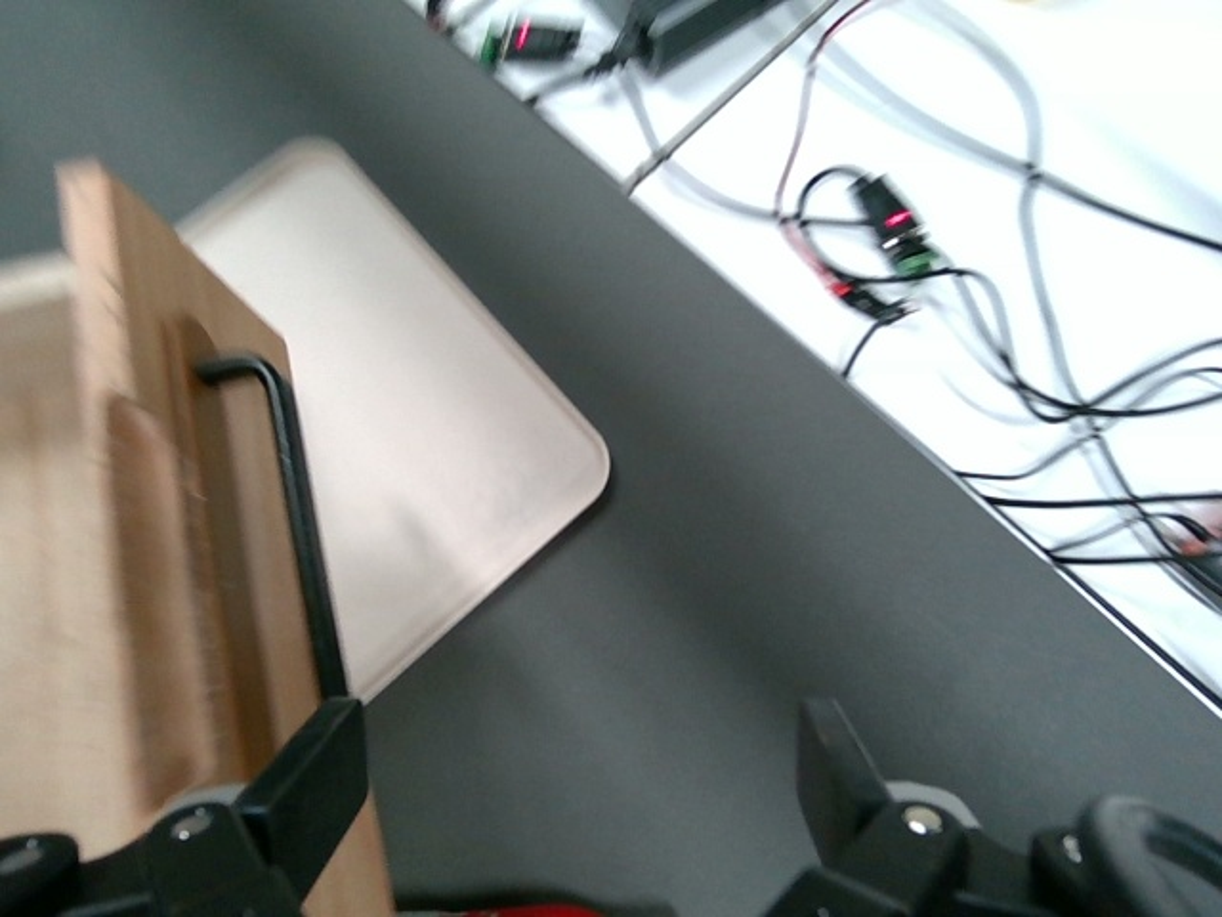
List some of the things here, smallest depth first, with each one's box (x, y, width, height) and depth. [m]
- wooden drawer: [0, 162, 393, 751], 0.167 m
- beige tray: [183, 139, 426, 560], 0.552 m
- black power adapter: [852, 176, 86, 101], 0.602 m
- black power adapter: [479, 17, 103, 52], 0.661 m

